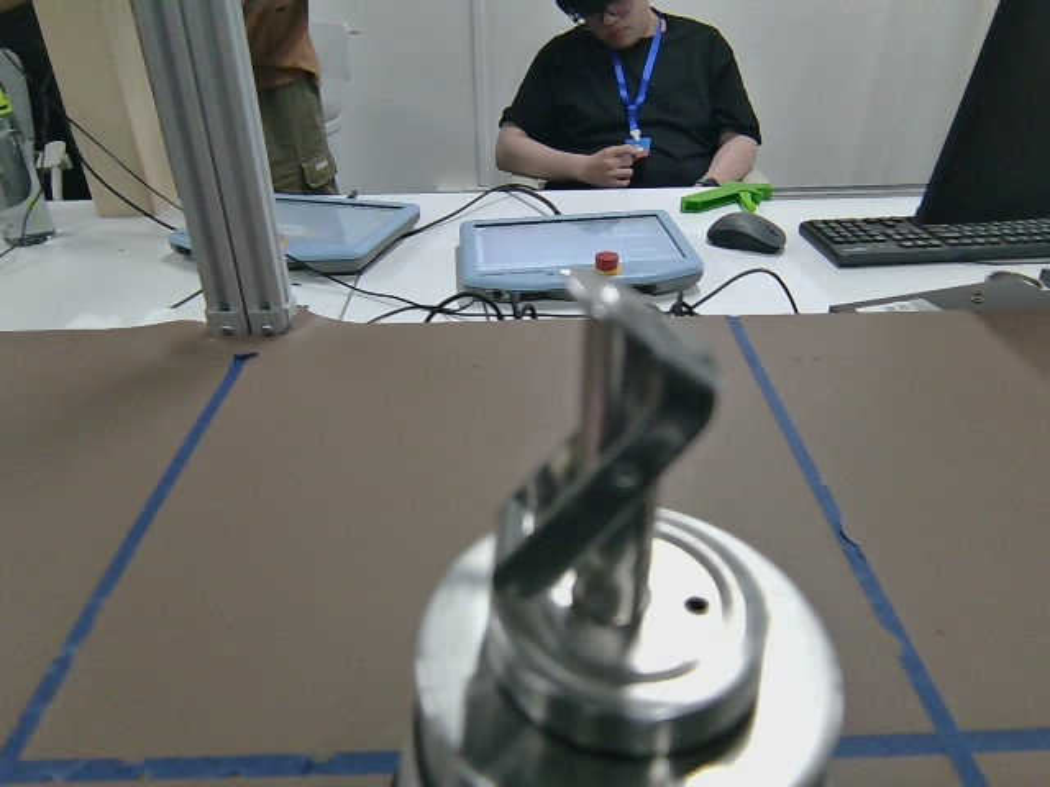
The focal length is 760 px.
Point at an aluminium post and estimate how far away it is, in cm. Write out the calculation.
Position in the image: (214, 166)
Endpoints: (174, 175), (267, 153)
Size in pixels = √((267 - 174)² + (175 - 153)²) = 96 px
Real size ≈ 6.7 cm
Distance = focal length · real size / size in pixels = 760 · 6.7 / 96 = 53.0 cm
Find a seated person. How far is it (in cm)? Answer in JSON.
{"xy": [630, 84], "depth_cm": 171.9}
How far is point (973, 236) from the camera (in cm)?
102.5
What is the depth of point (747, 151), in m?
1.74
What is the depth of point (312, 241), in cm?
101.6
